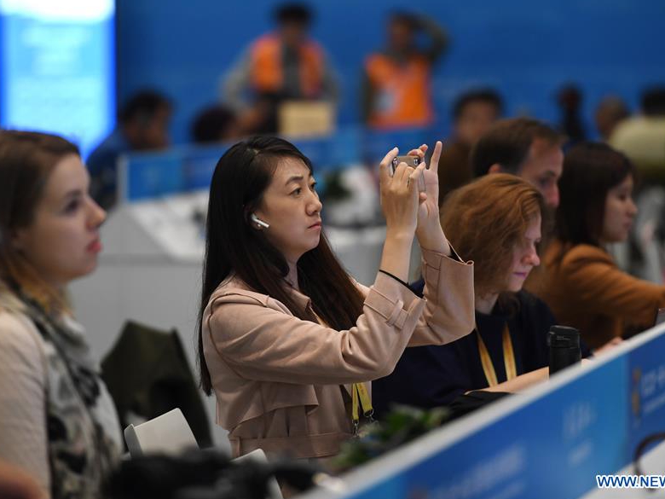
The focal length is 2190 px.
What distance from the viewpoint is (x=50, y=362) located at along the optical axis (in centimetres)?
328

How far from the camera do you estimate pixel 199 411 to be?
21.8ft

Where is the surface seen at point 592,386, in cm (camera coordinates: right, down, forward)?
(43, 23, 365)

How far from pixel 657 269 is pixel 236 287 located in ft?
19.9

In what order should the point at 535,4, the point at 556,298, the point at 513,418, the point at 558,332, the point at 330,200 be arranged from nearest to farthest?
the point at 513,418, the point at 558,332, the point at 556,298, the point at 330,200, the point at 535,4

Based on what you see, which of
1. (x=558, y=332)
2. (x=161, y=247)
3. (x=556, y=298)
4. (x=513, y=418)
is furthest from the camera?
(x=161, y=247)

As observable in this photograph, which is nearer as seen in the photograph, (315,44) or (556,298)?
(556,298)

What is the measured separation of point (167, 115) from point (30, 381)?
428 inches

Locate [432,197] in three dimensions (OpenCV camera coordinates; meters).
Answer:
(0.21, -0.11, 4.67)

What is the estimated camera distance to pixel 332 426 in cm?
456

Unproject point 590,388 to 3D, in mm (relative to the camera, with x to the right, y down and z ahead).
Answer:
(429, 231, 3642)

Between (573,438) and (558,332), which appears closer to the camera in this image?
(573,438)

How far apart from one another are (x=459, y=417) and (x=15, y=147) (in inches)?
51.1

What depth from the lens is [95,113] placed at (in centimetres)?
1976

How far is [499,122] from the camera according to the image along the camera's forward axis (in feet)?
22.1

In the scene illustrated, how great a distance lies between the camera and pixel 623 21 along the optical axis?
19.6 metres

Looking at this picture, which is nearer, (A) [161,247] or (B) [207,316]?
(B) [207,316]

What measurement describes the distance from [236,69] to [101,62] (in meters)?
1.94

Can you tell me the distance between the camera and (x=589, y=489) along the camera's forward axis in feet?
12.3

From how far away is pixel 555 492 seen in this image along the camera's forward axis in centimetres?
348

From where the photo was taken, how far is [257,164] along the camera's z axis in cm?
459

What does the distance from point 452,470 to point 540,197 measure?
96.1 inches

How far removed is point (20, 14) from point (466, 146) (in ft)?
32.1
